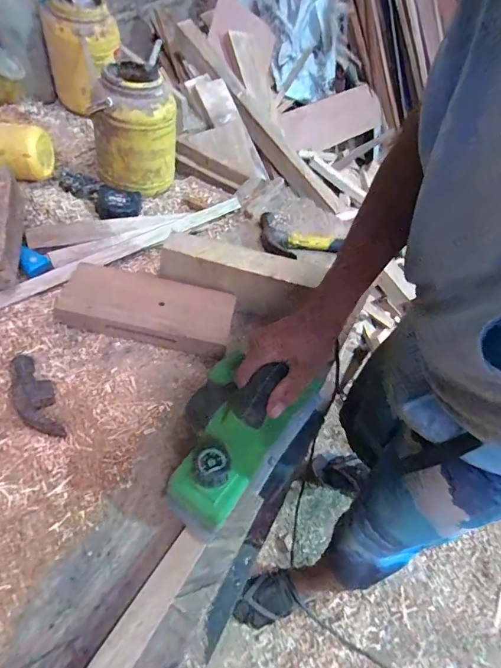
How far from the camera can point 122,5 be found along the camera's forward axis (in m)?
1.41

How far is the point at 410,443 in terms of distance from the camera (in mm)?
648

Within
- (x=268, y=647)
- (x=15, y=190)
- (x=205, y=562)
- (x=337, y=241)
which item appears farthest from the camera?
(x=268, y=647)

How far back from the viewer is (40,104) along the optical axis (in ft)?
3.05

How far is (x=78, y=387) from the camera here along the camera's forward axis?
1.820ft

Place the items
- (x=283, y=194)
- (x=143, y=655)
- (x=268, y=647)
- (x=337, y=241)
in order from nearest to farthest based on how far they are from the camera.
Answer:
(x=143, y=655), (x=337, y=241), (x=283, y=194), (x=268, y=647)

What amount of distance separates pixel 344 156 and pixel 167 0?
3.026 feet

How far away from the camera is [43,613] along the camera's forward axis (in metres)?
0.41

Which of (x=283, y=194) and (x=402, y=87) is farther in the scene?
(x=402, y=87)

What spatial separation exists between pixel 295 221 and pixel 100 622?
0.74 metres

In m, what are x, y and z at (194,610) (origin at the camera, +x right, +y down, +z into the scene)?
(-0.061, 0.300, 0.431)

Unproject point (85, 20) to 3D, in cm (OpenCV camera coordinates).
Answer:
(-34.3, -64.9, 82.2)

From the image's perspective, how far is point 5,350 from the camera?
56.1 centimetres

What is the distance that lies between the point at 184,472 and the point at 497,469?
40.4cm

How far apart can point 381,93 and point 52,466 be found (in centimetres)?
241.3

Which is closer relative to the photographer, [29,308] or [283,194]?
[29,308]

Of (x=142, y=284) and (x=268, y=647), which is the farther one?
(x=268, y=647)

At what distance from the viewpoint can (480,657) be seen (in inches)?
40.28

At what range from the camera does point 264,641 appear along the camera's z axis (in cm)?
101.1

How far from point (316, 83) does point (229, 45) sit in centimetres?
39.6

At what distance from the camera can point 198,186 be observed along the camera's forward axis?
3.007ft

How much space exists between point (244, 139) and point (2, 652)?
1336 mm

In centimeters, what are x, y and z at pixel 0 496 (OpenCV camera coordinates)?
(-29.0, 18.8, 45.9)
